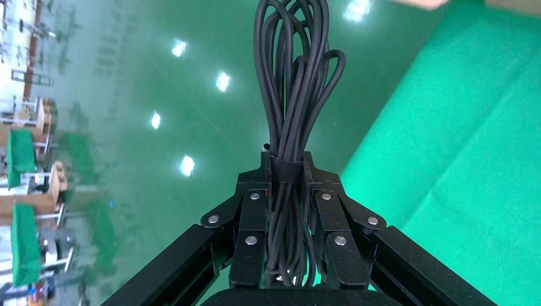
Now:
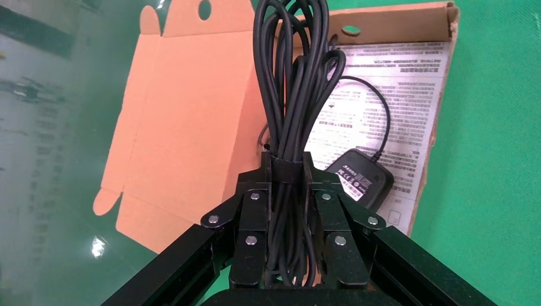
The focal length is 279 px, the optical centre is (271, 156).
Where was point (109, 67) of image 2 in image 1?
out of view
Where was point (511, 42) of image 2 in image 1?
out of view
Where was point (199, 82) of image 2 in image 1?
out of view
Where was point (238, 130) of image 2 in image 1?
out of view
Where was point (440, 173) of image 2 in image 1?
out of view
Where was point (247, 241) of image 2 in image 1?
on the gripper
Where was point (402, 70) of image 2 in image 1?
out of view
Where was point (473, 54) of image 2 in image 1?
out of view
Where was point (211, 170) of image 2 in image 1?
out of view
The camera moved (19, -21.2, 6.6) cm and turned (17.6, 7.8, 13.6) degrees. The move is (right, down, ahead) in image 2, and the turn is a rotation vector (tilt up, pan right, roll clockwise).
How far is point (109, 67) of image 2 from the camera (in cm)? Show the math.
Match in image 1: out of view, so can't triangulate
Depth by eye ≈ 53.5 cm
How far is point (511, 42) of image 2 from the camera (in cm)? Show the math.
Match in image 1: out of view, so can't triangulate
Depth by eye ≈ 20.2 cm
